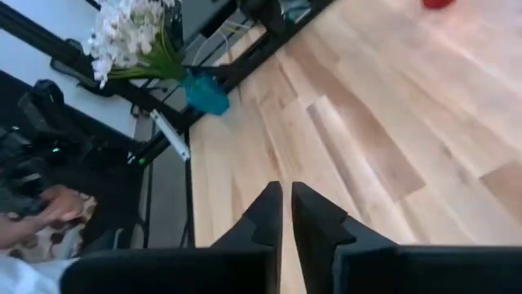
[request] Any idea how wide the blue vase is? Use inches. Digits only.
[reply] 3.1
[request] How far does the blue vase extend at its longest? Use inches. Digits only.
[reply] 4.8
